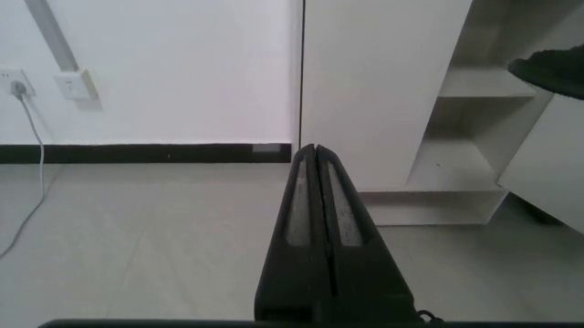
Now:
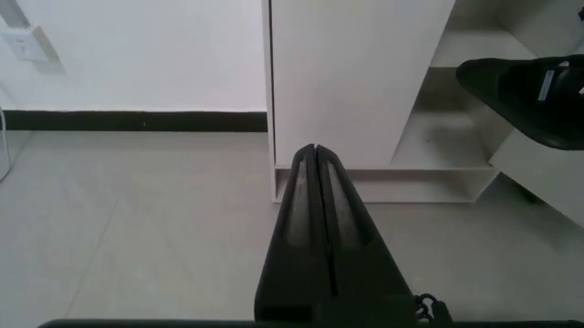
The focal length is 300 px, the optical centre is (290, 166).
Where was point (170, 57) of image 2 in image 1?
[199, 95]
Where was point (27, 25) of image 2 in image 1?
[76, 69]
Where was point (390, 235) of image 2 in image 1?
[409, 256]
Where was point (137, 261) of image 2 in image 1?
[166, 285]
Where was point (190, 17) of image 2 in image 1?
[220, 60]
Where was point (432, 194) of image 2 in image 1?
[446, 217]
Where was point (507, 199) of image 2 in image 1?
[518, 220]
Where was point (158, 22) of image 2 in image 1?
[191, 64]
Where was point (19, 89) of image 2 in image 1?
[59, 125]
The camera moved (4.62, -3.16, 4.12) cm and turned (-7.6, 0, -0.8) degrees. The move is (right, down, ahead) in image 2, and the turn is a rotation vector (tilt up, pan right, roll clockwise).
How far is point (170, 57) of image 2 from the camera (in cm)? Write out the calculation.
Same point in image 1: (199, 95)
Lens distortion: small
With the camera's turn undone = (199, 95) rotated by (7.6, 0, 0.8) degrees = (197, 50)
Shift in x = 197 - 170 = 27 px
Pixels from centre = 197 - 290 = -93 px
Depth = (focal length × move right - pixels from centre × move ahead) / shift = (300 × 4.62 - (-93) × 4.12) / 27 = (1386 - (-383.16)) / 27 = 1769.16 / 27 = 65.5 cm
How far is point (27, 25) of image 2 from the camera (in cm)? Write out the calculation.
Same point in image 1: (76, 69)
Lens distortion: small
With the camera's turn undone = (76, 69) rotated by (7.6, 0, 0.8) degrees = (66, 20)
Shift in x = 66 - 27 = 39 px
Pixels from centre = 66 - 290 = -224 px
Depth = (focal length × move right - pixels from centre × move ahead) / shift = (300 × 4.62 - (-224) × 4.12) / 39 = (1386 - (-922.88)) / 39 = 2308.88 / 39 = 59.2 cm
